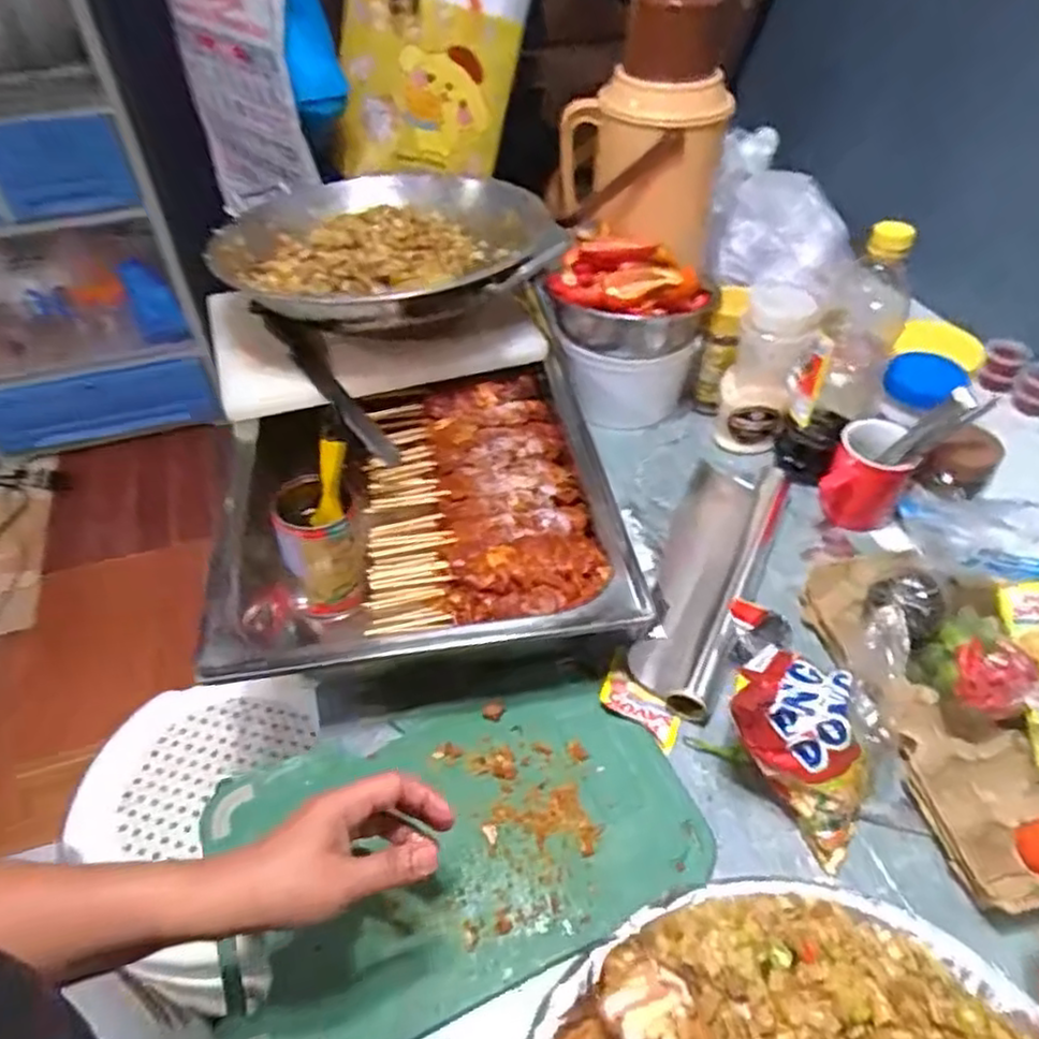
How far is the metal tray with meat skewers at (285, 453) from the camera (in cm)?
70.0
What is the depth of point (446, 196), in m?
0.782
